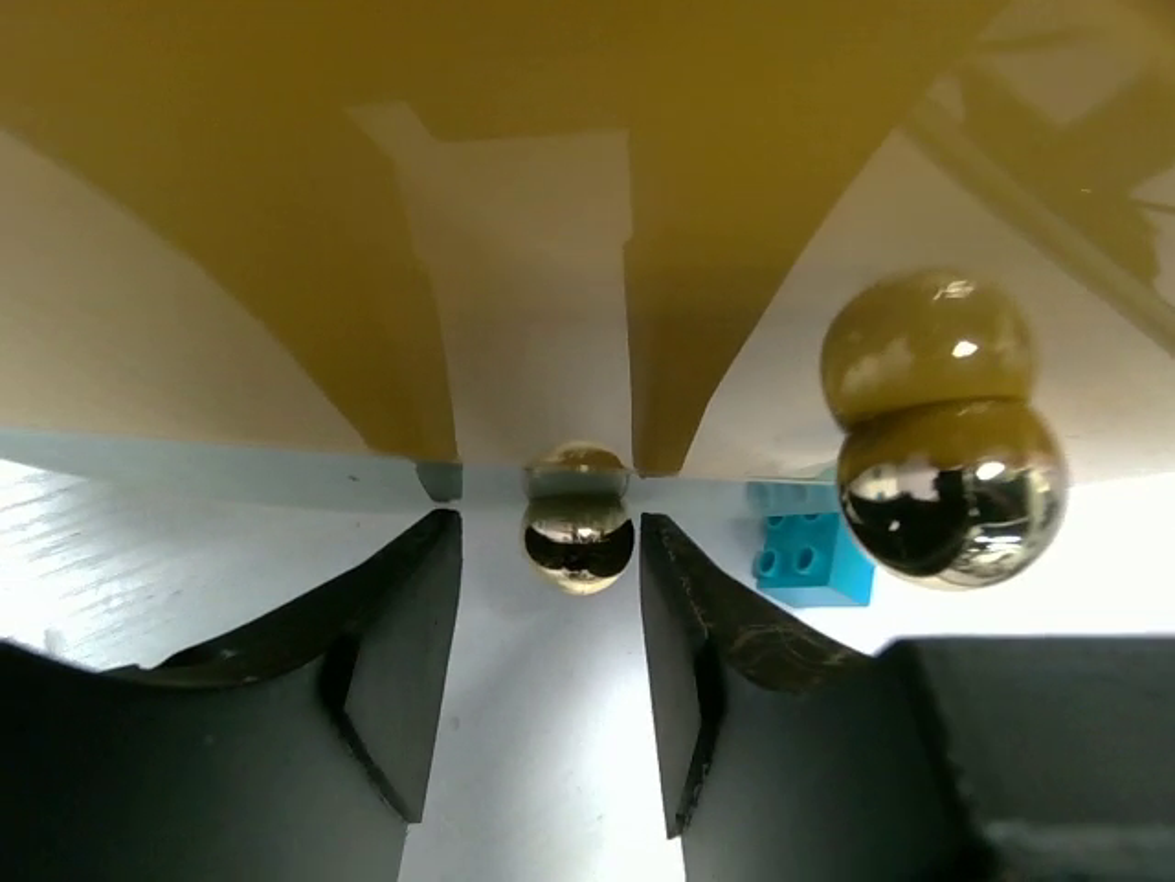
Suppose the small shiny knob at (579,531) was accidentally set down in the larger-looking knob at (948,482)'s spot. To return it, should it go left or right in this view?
left
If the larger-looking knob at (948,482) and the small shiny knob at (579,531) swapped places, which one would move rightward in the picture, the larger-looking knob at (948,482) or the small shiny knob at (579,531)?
the small shiny knob
